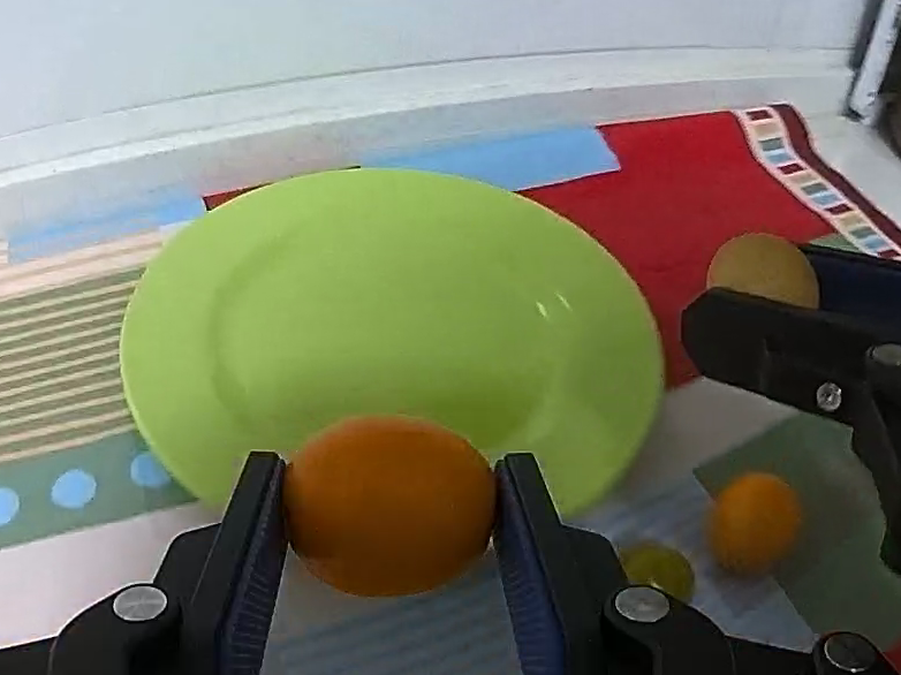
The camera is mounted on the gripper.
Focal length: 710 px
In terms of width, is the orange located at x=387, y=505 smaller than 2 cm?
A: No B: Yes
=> A
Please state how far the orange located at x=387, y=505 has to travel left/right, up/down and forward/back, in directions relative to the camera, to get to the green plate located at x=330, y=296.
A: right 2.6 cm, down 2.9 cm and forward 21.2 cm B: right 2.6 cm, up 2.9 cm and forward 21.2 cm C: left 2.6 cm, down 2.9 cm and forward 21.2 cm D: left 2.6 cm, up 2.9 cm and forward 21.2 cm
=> D
